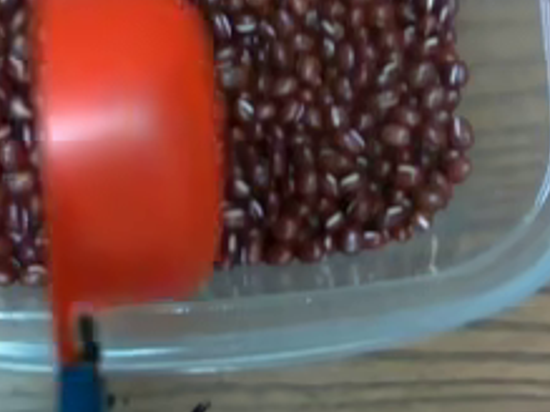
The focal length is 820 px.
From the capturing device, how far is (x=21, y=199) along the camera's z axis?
17.3cm

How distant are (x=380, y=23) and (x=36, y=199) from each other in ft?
0.30

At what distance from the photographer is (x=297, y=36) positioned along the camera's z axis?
0.20m

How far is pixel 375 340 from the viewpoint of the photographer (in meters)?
0.16

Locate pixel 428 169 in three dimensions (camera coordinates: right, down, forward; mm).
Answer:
(35, -9, 204)

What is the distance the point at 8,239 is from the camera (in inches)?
6.81

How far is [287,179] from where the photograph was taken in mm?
202

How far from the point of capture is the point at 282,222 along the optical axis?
20.0 cm

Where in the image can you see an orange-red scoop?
[131,129]

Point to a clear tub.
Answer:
(536, 66)

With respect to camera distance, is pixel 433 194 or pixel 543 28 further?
pixel 433 194

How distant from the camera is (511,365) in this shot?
24.7 centimetres

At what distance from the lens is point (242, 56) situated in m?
0.20

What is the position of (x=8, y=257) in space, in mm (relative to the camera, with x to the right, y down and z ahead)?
(-59, 11, 173)

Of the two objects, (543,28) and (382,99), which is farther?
(382,99)

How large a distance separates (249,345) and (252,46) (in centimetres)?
7.8

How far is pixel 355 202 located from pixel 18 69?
0.09 meters

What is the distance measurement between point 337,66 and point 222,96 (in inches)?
1.16
